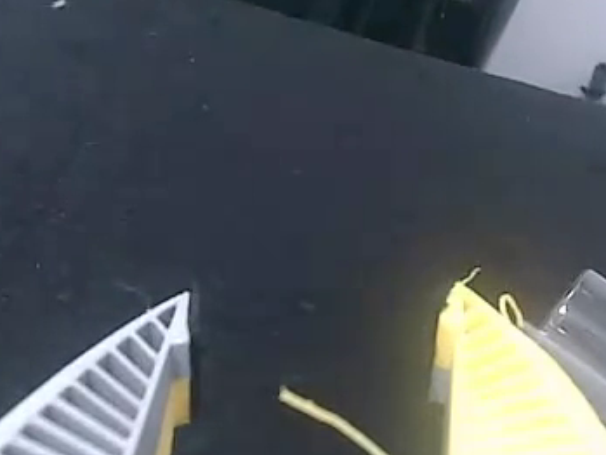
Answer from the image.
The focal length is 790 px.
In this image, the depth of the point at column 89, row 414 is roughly 0.105 m.
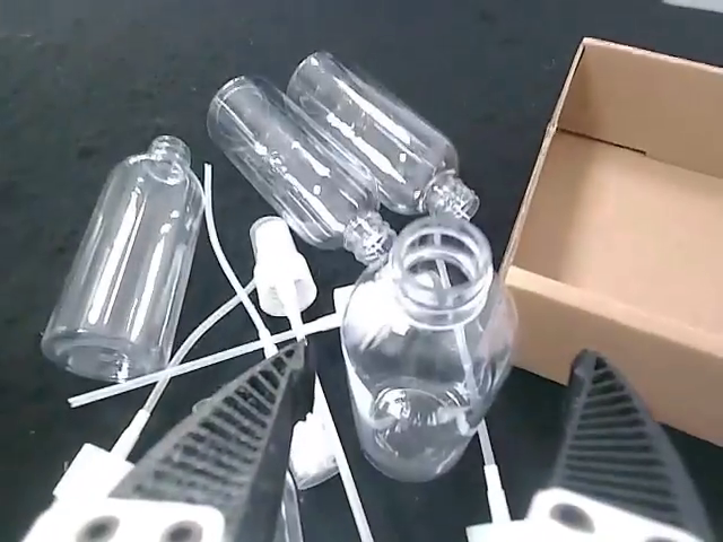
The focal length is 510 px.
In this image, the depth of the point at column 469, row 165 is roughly 0.253 m.
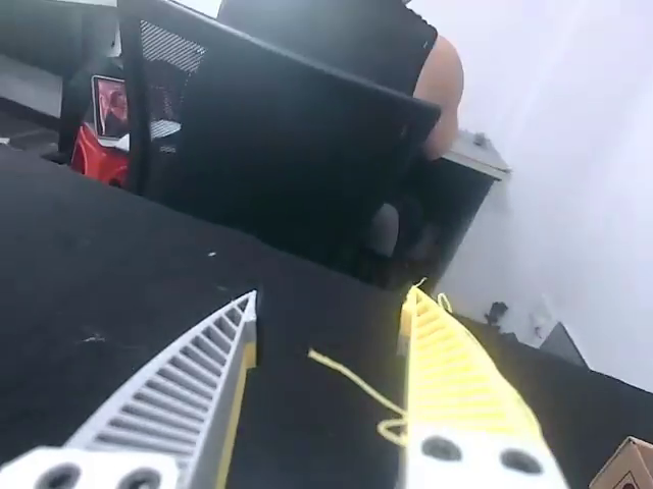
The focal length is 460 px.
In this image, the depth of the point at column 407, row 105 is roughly 0.650 m.
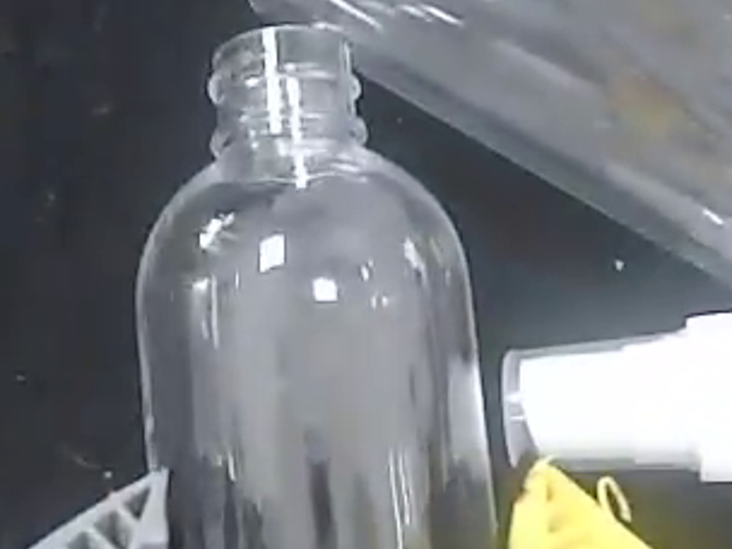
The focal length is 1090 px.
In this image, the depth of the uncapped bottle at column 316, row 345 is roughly 0.119 m.
